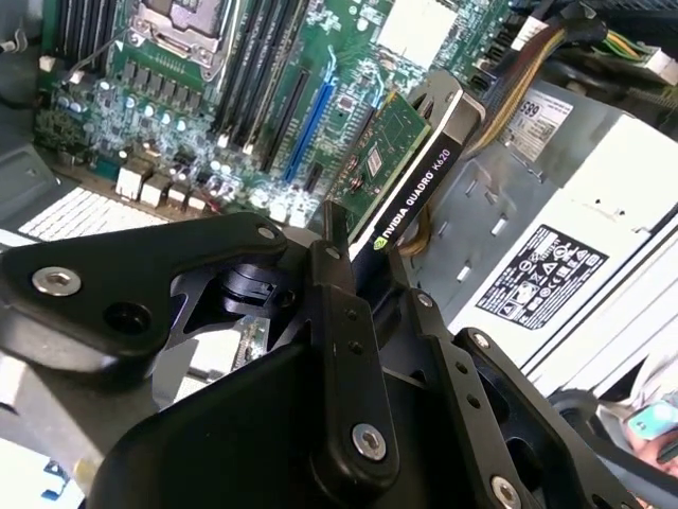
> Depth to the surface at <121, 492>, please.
Somewhere near 0.050 m.
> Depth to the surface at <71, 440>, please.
Somewhere near 0.061 m.
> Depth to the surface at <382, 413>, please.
Somewhere near 0.071 m.
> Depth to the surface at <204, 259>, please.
Somewhere near 0.090 m.
